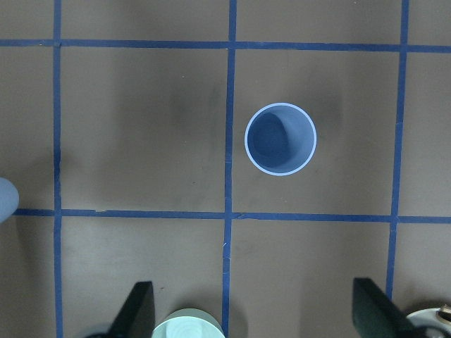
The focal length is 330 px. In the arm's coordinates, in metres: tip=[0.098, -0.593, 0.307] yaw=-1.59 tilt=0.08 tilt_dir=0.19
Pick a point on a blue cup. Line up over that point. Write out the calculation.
Blue cup: pixel (280, 132)
Where the gripper would land: (240, 206)
Offset right in the picture ≈ 0.058 m
Offset up in the picture ≈ 0.104 m
Picture right, in the arm's axes = (cos(yaw), sin(yaw)) = (cos(-1.59), sin(-1.59)) = (-0.019, -1.000)
Picture up, in the arm's axes = (-sin(yaw), cos(yaw)) = (1.000, -0.019)
Move = offset right * picture right + offset up * picture up = 0.058 * (-0.019, -1.000) + 0.104 * (1.000, -0.019) = (0.103, -0.060) m
New position = tip + move = (0.098, -0.593) + (0.103, -0.060) = (0.201, -0.653) m
Length of the move = sqrt(0.103^2 + (-0.060)^2) = 0.119 m
Lined up to begin with (within 0.02 m)? 0.119 >= 0.02, so no
